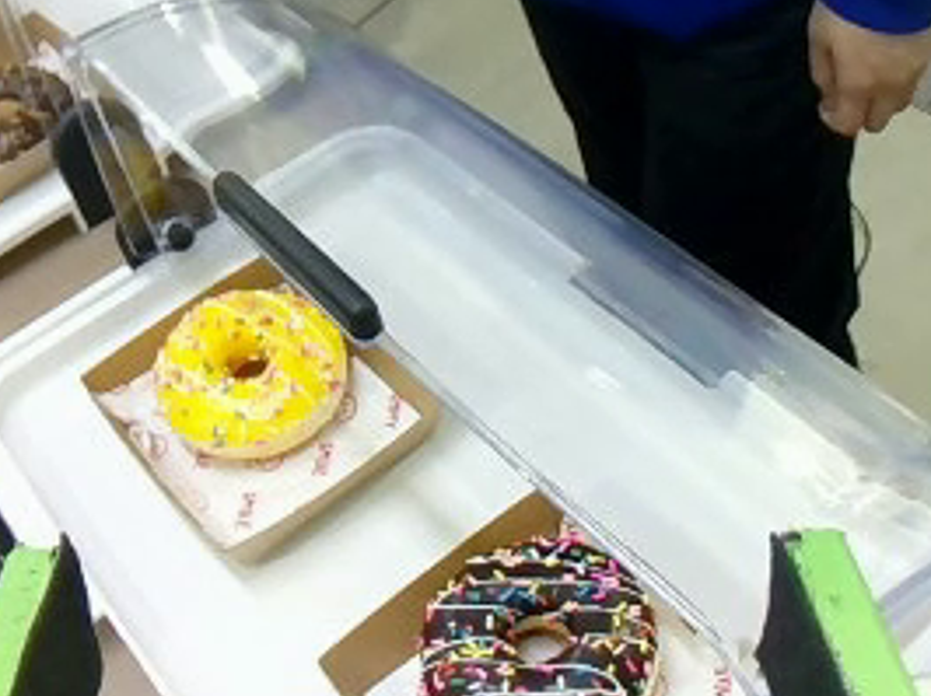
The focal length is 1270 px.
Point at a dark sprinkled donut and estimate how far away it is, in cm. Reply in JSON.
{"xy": [551, 585], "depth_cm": 48.5}
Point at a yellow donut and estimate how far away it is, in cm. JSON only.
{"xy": [253, 368], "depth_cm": 60.8}
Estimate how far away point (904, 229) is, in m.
1.75
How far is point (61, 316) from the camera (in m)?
0.65
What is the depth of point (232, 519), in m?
0.56
